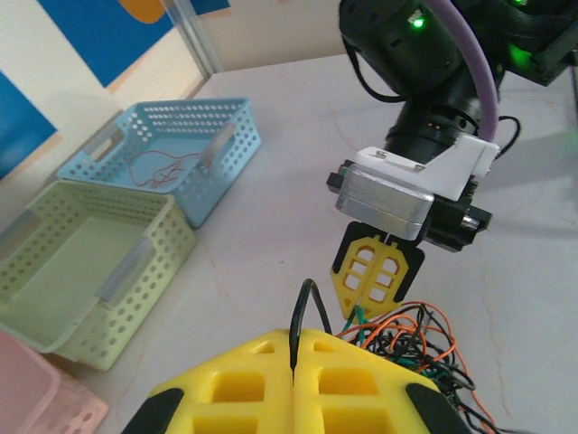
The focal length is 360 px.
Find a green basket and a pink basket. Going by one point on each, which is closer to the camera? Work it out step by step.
Green basket: at (91, 255), depth ≈ 54.1 cm
Pink basket: at (42, 401), depth ≈ 29.5 cm
Depths: 29.5 < 54.1
Answer: pink basket
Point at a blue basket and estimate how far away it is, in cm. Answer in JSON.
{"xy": [185, 149], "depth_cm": 66.0}
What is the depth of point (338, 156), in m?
0.511
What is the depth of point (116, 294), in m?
0.377
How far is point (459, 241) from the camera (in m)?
0.234
